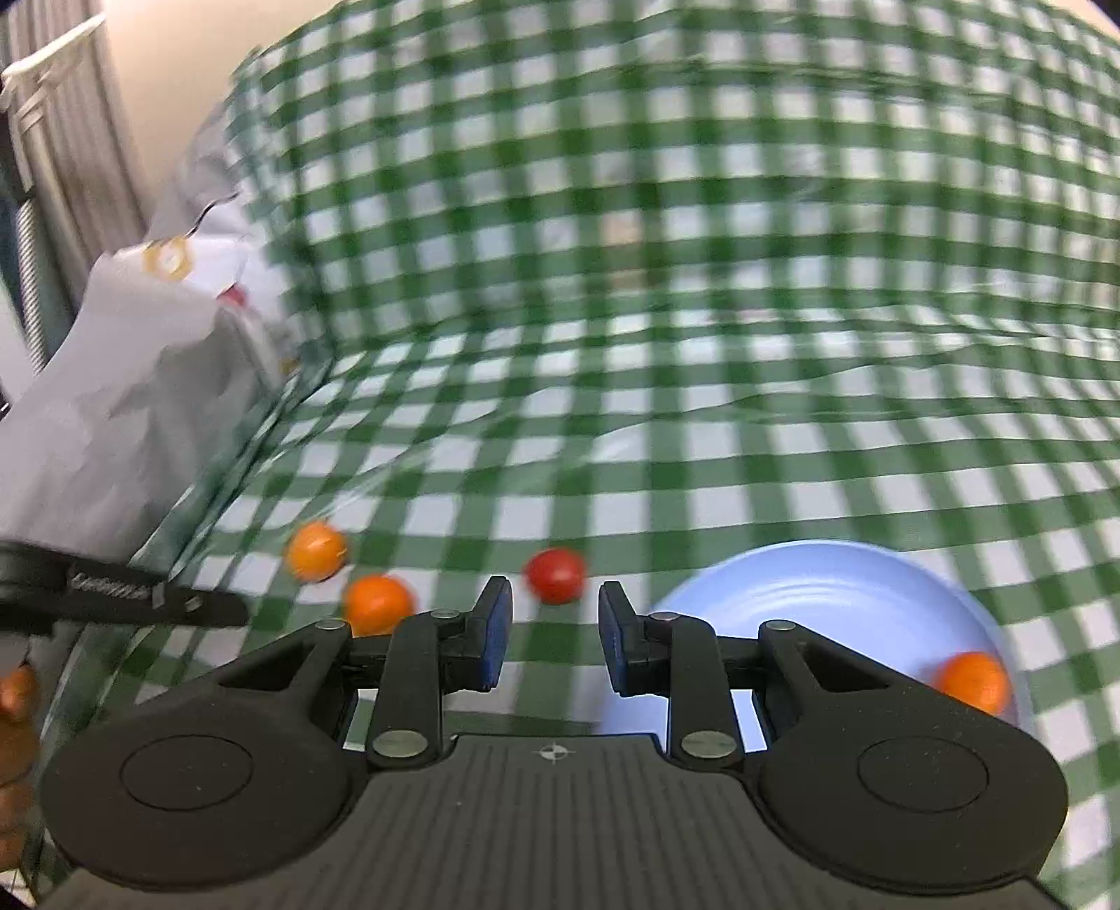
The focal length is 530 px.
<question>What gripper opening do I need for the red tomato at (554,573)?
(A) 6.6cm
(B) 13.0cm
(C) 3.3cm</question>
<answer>C</answer>
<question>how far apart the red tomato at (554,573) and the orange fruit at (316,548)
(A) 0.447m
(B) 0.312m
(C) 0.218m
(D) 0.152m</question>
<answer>D</answer>
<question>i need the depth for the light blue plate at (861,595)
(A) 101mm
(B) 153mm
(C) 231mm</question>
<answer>C</answer>
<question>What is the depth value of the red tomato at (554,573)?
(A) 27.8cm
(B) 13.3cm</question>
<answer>A</answer>
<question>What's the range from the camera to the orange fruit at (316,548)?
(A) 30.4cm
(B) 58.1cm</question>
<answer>A</answer>
